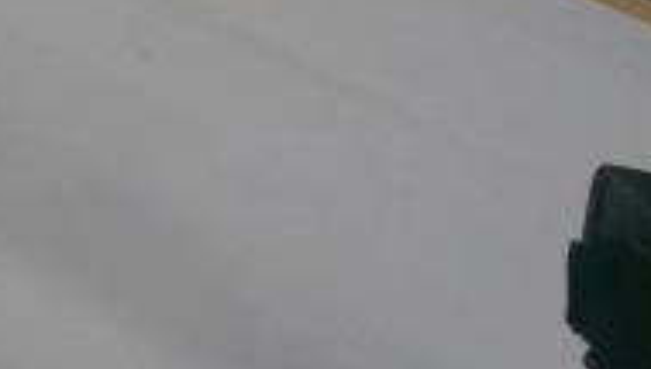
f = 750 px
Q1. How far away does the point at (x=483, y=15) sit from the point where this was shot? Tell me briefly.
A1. The point at (x=483, y=15) is at a depth of 36.9 cm.

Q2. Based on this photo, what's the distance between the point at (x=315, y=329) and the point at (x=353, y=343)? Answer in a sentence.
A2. In the real scene, the point at (x=315, y=329) and the point at (x=353, y=343) are separated by 1.0 cm, point to point.

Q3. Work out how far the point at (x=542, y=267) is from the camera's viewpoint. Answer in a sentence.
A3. The distance from the camera to the point at (x=542, y=267) is 24.6 cm.

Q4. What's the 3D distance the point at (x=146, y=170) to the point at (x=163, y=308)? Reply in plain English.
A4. Straight-line distance, the point at (x=146, y=170) to the point at (x=163, y=308): 4.9 cm.

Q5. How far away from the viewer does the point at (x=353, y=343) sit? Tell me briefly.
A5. The point at (x=353, y=343) sits 19.6 cm from the camera.

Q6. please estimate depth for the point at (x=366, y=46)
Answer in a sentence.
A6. The point at (x=366, y=46) appears at a camera distance of 31.1 cm.

